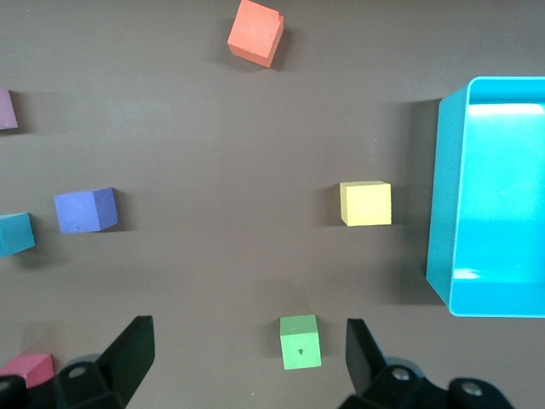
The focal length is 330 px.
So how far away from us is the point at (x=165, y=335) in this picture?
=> Maybe 58.6 cm.
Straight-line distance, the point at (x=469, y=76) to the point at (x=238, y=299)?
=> My estimate is 51.8 cm.
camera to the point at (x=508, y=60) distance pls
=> It's about 49.7 cm away.
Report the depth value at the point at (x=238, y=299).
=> The depth is 57.1 cm.
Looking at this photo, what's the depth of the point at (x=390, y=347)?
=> About 57.5 cm.
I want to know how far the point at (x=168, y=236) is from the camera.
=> Its depth is about 55.9 cm.
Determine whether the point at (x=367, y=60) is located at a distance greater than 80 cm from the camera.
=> No
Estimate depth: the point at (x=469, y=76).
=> Roughly 50.3 cm.
